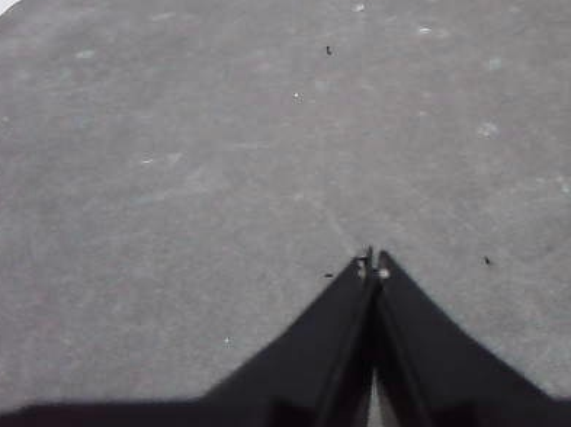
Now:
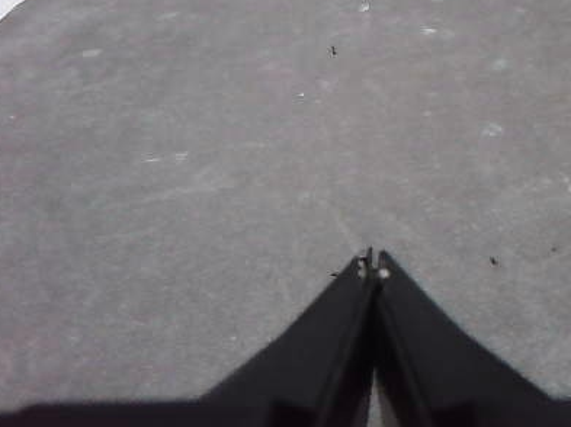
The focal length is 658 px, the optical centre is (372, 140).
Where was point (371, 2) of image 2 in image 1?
[366, 1]
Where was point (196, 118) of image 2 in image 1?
[191, 119]
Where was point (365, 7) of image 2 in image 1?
[360, 7]
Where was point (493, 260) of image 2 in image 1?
[487, 260]
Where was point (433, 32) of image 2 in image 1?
[428, 32]
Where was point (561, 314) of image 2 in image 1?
[555, 314]
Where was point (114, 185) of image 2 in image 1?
[107, 186]
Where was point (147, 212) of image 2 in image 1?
[141, 214]
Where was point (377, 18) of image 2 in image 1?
[372, 17]
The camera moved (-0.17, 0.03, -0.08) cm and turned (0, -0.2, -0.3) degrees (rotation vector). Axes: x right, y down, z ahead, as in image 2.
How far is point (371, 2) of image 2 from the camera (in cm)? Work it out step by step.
Match in image 1: (366, 1)
Lens distortion: small
Without the rotation = (366, 1) rotated by (0, 0.2, 0.3) degrees = (369, 1)
Disparity in x = 369 - 371 = -2 px, too small to triangulate
Estimated depth ≈ 58.7 cm
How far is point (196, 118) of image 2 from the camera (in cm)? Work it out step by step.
Match in image 1: (191, 119)
Lens distortion: small
Without the rotation = (191, 119) rotated by (0, 0.2, 0.3) degrees = (194, 118)
Disparity in x = 194 - 196 = -2 px, too small to triangulate
Estimated depth ≈ 44.6 cm
